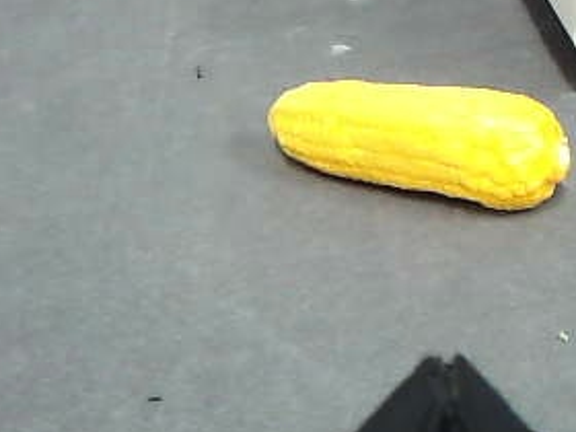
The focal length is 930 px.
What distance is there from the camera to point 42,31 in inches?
22.71

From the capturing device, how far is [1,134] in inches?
18.55

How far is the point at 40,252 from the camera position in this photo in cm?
38.4

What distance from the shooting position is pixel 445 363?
299mm

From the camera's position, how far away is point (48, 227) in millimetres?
399

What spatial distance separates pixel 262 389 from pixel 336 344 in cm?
2.9

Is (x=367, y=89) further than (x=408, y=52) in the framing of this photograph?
No

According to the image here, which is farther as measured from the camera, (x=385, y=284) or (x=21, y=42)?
(x=21, y=42)

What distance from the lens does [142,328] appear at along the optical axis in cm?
33.6

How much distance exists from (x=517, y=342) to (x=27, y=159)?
0.821ft

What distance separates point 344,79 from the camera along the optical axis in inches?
19.01

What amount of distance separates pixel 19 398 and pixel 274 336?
0.081 m

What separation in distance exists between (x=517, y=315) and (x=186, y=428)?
0.113 meters

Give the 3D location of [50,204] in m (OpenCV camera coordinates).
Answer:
(-0.097, -0.005, 0.413)

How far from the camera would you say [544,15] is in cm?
51.8

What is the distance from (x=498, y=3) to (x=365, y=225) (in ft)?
0.770

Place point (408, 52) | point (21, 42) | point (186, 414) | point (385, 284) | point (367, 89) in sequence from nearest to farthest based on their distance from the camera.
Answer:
point (186, 414) < point (385, 284) < point (367, 89) < point (408, 52) < point (21, 42)

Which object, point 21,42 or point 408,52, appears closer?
point 408,52

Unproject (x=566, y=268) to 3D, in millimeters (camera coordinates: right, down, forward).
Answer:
(100, 19, 328)

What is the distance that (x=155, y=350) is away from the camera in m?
0.326

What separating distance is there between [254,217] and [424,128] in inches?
3.12

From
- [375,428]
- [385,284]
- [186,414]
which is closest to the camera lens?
[375,428]

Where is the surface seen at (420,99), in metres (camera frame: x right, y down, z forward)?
(0.052, -0.046, 0.366)
